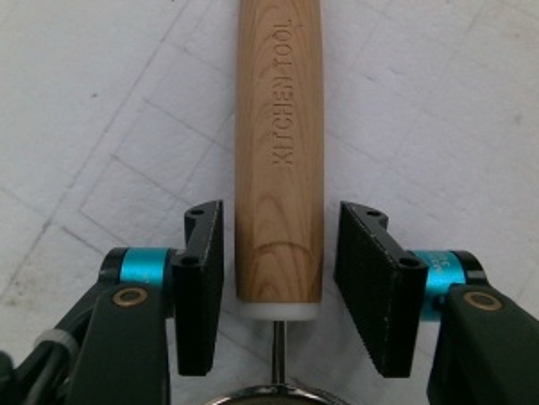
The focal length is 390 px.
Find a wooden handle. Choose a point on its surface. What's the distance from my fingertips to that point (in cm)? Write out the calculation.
Where the fingertips would meet: pixel (276, 240), depth ≈ 11.4 cm
Wooden handle: pixel (278, 92), depth ≈ 9.9 cm
Ahead = object depth − fingertip depth = 9.9 − 11.4 = -1.5 cm
Right of the fingertips ≈ -0.1 cm
Down from the fingertips ≈ -3.9 cm
Total distance = √(ahead² + right² + down²) = √((-1.5)² + (-0.1)² + (-3.9)²) = 4.2 cm
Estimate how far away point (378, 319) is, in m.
0.07
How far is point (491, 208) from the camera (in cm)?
11.0
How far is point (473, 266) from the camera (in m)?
0.07
